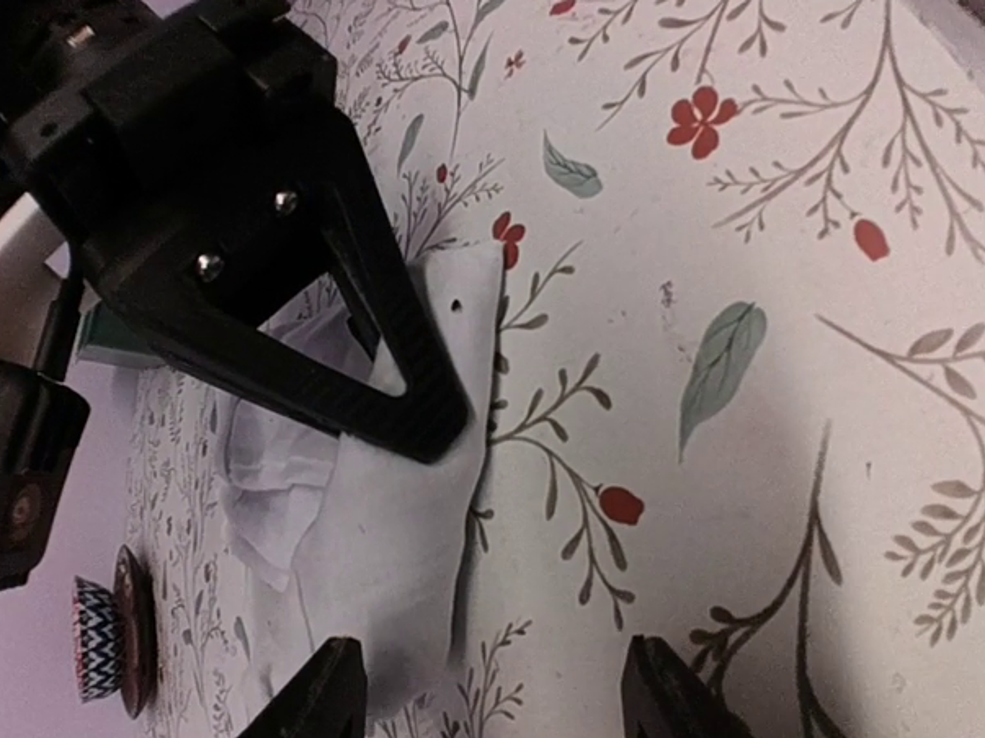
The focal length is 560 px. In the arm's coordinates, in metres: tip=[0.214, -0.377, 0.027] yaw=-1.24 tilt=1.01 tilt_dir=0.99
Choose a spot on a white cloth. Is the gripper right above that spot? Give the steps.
White cloth: pixel (376, 564)
Where the gripper would land: (569, 648)
Gap right in the image ≈ -0.031 m
Gap up in the image ≈ 0.019 m
Image right, in the arm's axes = (cos(yaw), sin(yaw)) = (cos(-1.24), sin(-1.24)) = (0.325, -0.946)
Image up, in the arm's axes = (-sin(yaw), cos(yaw)) = (0.946, 0.325)
Move = gap right * image right + gap up * image up = -0.031 * (0.325, -0.946) + 0.019 * (0.946, 0.325) = (0.008, 0.036) m
Target = tip + move = (0.214, -0.377) + (0.008, 0.036) = (0.222, -0.341) m
Length of the move = sqrt(0.008^2 + 0.036^2) = 0.037 m
Lined up (within 0.02 m)? 0.037 >= 0.02, so no
